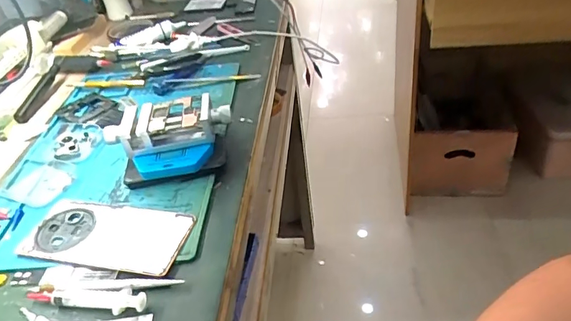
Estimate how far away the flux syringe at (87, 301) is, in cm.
39.0
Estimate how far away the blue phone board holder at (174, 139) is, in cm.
51.4
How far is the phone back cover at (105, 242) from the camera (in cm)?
44.6
